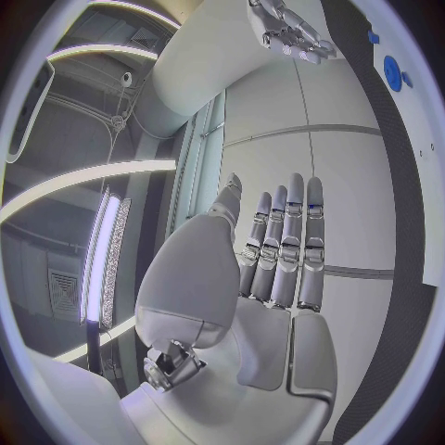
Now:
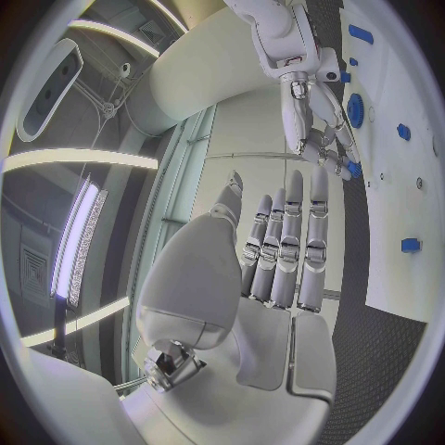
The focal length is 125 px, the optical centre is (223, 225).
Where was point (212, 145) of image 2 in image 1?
[228, 132]
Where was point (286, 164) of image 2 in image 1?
[311, 137]
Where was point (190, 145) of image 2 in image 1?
[204, 138]
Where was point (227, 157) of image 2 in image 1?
[245, 141]
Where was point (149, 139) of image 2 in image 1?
[163, 142]
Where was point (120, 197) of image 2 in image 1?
[142, 204]
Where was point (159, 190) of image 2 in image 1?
[181, 189]
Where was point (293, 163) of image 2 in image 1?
[317, 135]
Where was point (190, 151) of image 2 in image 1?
[205, 144]
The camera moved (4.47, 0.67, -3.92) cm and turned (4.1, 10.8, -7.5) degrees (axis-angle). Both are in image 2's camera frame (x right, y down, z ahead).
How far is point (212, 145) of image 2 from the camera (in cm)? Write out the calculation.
In image 1: (228, 132)
Lens distortion: too large to triangulate
Depth by eye ≈ 136.7 cm
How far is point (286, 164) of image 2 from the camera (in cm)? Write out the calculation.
In image 1: (311, 137)
Lens distortion: too large to triangulate
Depth by eye ≈ 94.3 cm
